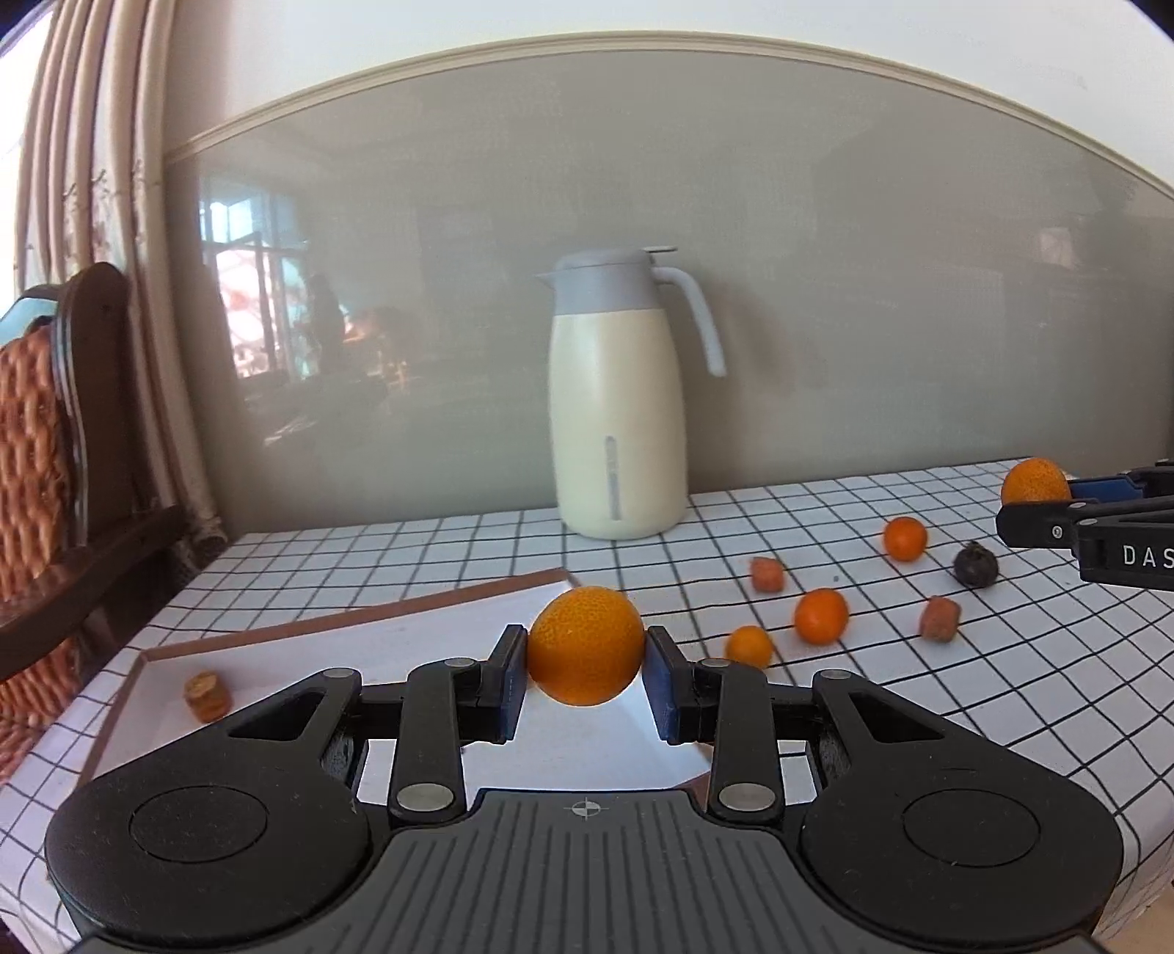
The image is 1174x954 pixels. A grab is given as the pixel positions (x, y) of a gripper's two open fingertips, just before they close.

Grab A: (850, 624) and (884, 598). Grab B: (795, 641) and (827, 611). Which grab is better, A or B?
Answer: B

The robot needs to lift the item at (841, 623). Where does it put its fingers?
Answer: [[779, 623], [861, 633]]

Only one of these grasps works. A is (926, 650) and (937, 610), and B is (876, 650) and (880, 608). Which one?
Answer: A

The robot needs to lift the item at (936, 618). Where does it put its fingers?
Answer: [[894, 620], [977, 629]]

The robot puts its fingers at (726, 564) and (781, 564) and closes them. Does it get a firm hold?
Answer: No

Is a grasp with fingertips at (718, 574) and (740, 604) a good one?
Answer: No

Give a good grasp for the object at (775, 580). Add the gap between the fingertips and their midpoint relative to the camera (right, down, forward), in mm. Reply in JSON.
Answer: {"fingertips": [[737, 579], [795, 580]], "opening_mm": 48, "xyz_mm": [147, 60, 431]}

